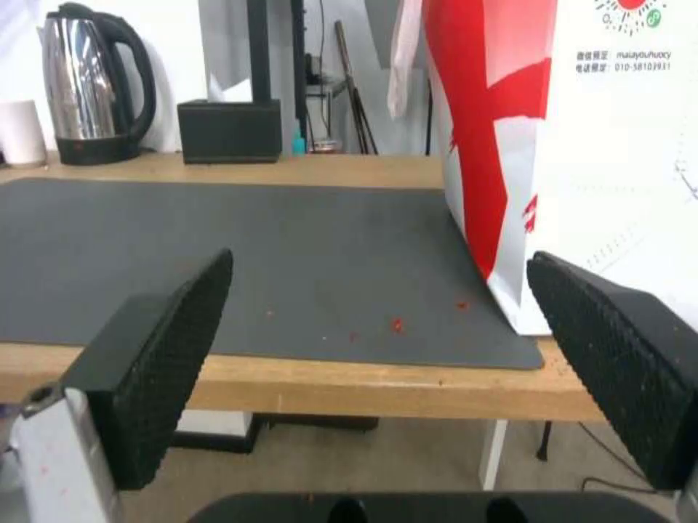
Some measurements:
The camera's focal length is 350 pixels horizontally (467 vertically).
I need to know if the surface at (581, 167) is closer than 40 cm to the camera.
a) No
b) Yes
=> b
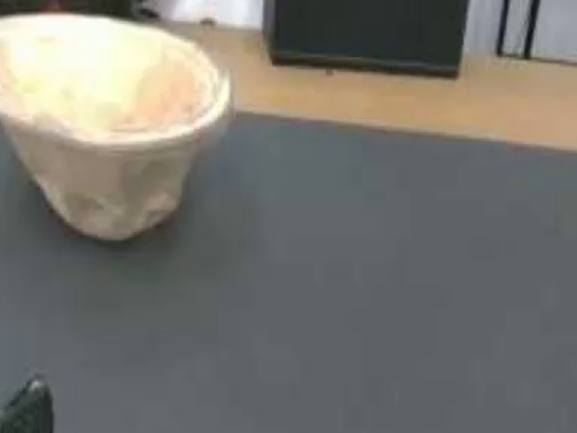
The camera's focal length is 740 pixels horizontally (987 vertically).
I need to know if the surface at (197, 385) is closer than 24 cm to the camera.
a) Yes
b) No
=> b
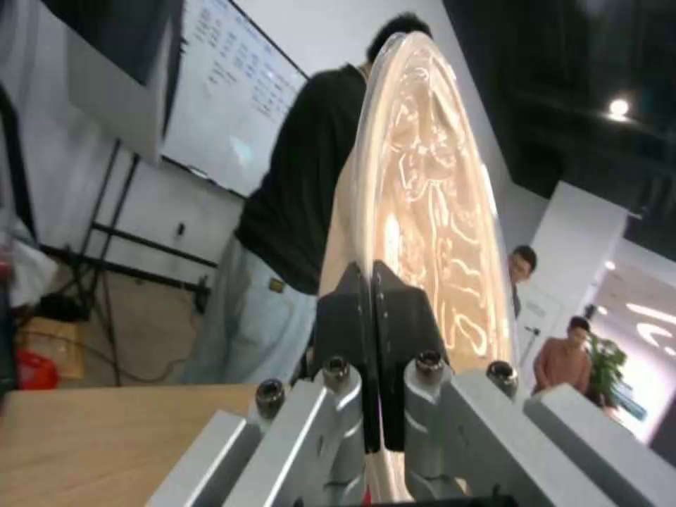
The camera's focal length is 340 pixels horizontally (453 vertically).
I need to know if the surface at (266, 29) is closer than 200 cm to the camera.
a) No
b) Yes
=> a
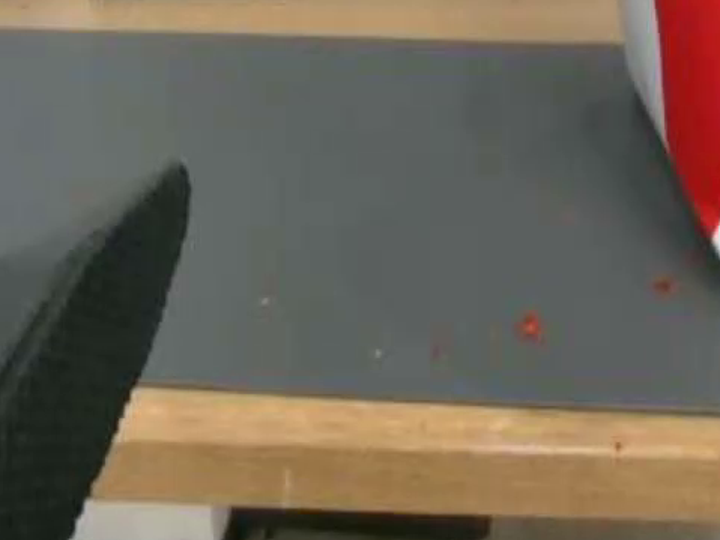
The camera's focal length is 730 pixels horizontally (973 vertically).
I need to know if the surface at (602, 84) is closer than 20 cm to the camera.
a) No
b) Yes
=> a
